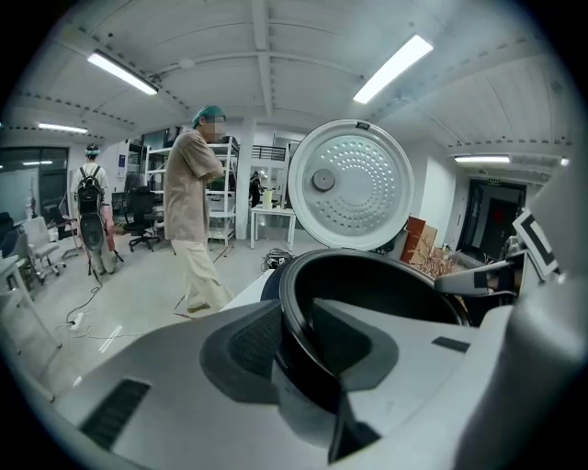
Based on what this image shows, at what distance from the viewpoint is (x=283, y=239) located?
10.365 ft

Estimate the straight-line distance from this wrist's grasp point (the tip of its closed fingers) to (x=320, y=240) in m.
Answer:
0.165

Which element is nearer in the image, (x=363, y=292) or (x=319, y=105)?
(x=363, y=292)

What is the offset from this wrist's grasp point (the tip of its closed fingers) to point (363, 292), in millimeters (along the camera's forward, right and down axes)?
(64, 83, 29)

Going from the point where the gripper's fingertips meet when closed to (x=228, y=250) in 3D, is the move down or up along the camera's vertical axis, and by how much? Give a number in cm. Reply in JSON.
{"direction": "down", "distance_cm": 24.0}

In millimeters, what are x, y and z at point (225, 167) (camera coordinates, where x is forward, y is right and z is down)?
(2108, -1245, -1144)

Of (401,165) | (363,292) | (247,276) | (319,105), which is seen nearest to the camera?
(363,292)

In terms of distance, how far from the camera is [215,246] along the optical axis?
7.649 ft

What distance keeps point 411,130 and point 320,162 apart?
3564 millimetres

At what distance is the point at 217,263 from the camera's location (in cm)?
182.6

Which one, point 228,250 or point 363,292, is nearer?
point 363,292

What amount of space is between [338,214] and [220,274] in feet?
5.929

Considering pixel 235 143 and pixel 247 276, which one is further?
pixel 235 143

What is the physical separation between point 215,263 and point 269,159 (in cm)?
616.3

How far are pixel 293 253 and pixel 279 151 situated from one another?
19.290 ft

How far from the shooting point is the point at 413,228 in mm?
2489

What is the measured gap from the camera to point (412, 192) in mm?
239

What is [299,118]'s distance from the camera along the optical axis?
242.7cm

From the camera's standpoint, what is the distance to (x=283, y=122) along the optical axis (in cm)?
241.2

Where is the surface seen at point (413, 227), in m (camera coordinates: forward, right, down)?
(2.489, 2.517, -0.137)

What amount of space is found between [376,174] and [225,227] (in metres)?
2.623

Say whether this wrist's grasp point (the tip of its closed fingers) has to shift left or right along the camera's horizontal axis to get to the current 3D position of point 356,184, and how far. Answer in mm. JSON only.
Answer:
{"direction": "right", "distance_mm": 111}

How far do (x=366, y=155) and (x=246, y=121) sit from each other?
315.6 cm

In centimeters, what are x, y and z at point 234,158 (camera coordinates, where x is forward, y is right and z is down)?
(241.3, -124.5, -149.4)

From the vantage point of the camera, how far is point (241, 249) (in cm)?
240.9

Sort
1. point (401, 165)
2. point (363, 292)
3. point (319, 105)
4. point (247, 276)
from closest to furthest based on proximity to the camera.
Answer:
1. point (363, 292)
2. point (401, 165)
3. point (247, 276)
4. point (319, 105)

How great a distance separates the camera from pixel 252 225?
2.351 m
